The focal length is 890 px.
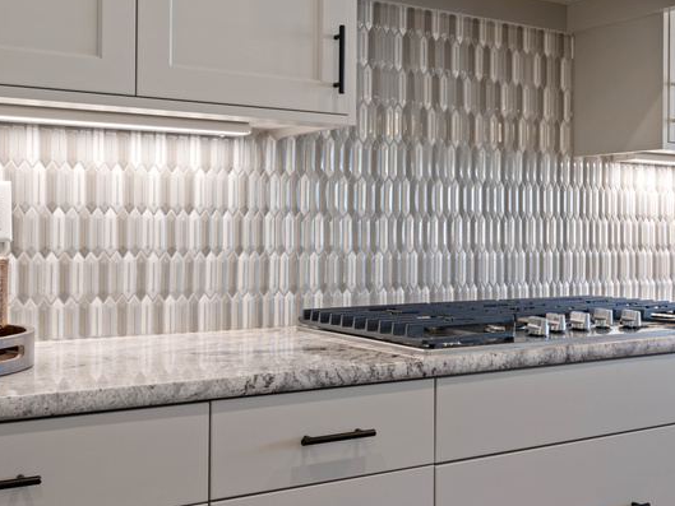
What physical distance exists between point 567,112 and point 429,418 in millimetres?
1356

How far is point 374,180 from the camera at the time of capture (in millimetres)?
2335

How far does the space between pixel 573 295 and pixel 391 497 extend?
49.4 inches

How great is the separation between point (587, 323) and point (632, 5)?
0.96 m

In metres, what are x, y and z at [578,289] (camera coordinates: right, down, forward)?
(0.74, 0.11, 2.64)

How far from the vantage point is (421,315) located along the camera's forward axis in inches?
79.9

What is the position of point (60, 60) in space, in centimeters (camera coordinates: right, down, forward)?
(-48, -34, 163)

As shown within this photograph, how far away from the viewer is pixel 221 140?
213 cm

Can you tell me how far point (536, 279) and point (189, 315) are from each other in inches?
40.9

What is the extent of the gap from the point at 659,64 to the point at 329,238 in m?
1.01

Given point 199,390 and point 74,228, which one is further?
point 74,228

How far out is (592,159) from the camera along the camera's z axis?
2.67 m

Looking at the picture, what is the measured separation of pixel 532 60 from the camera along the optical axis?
8.47 feet

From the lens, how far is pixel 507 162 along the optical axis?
2.53 meters

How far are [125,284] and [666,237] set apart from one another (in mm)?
1728

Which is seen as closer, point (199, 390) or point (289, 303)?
point (199, 390)

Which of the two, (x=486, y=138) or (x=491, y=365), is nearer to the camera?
(x=491, y=365)

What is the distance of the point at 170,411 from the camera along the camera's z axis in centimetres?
143

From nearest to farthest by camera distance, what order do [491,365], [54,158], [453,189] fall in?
1. [491,365]
2. [54,158]
3. [453,189]

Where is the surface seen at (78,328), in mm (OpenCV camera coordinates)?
(-543, 159, 1987)

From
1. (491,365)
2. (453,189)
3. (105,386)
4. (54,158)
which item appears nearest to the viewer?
(105,386)

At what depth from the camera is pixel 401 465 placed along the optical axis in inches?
63.2

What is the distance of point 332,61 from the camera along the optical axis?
6.14ft
